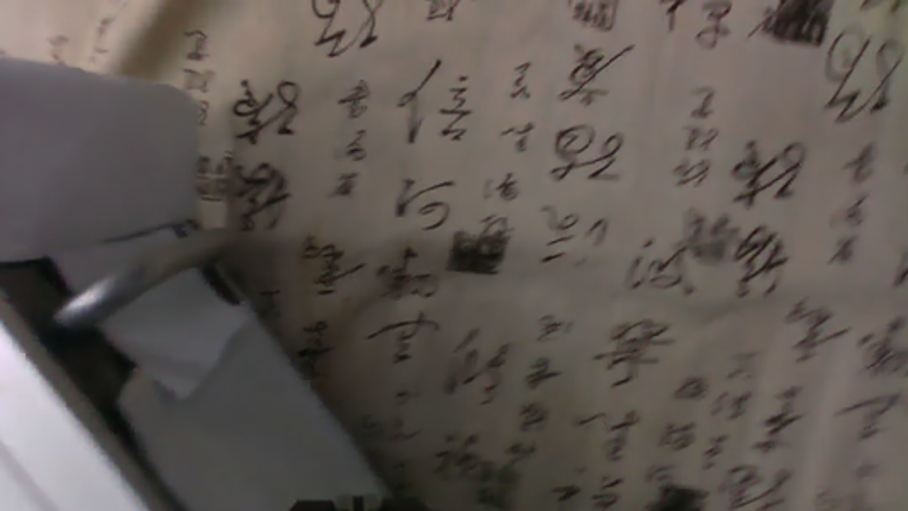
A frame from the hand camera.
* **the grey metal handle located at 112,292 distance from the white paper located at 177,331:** 6.4 cm.
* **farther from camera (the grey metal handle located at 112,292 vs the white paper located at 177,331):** The white paper.
